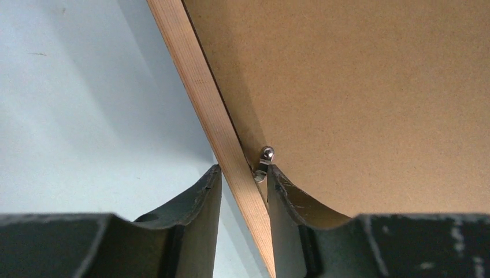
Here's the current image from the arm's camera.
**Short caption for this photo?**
Gripper at a small metal piece on a brown panel

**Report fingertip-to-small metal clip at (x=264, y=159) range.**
around 0.6 in

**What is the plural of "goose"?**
Geese

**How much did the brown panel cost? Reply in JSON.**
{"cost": null, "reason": "can't tell from the photo"}

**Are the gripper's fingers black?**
Yes, the gripper's fingers are black.

